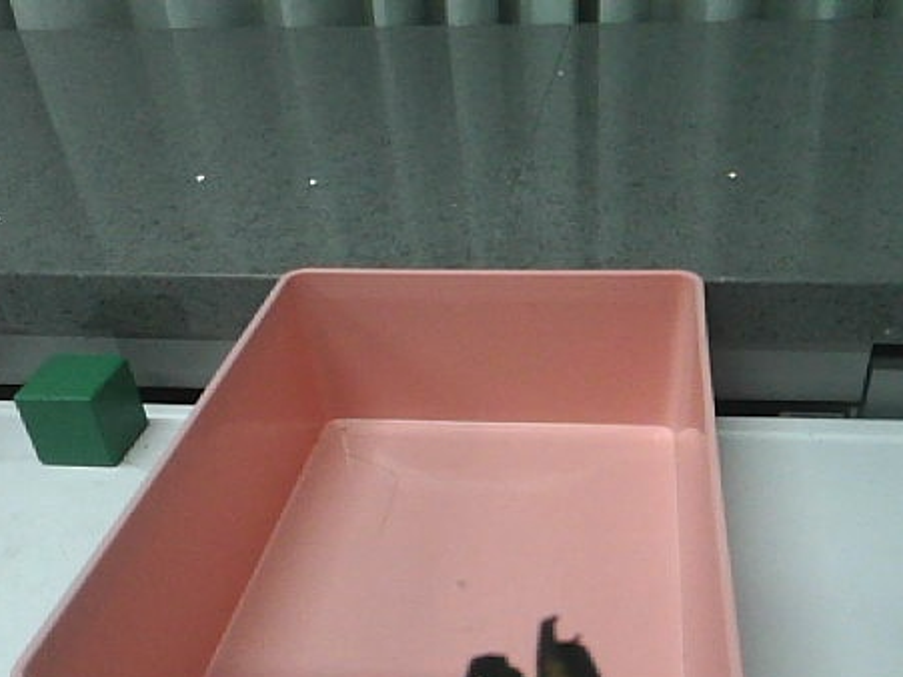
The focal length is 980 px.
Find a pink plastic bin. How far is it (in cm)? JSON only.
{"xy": [429, 461], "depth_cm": 58.1}
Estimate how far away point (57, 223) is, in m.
0.655
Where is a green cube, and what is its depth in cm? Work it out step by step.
Pixel: (83, 411)
Edge pixels: (80, 355), (80, 465)
Span in pixels = 465 - 355 = 110 px
True span ≈ 6.7 cm
Depth = focal length · true span / span in pixels = 980 · 6.7 / 110 = 59.7 cm
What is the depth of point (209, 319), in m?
0.616
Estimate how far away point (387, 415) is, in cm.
61.4
